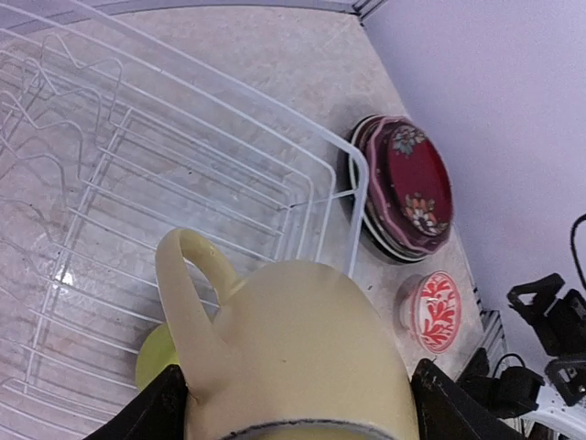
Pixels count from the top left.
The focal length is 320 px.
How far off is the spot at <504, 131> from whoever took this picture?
48.5 centimetres.

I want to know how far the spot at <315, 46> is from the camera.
45.7 centimetres.

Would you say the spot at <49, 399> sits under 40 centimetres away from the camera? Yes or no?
Yes.

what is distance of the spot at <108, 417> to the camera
22.2 centimetres.

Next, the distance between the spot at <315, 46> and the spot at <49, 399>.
56.1 centimetres.

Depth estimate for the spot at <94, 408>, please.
21.8 centimetres.

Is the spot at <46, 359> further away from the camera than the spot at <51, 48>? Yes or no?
No.

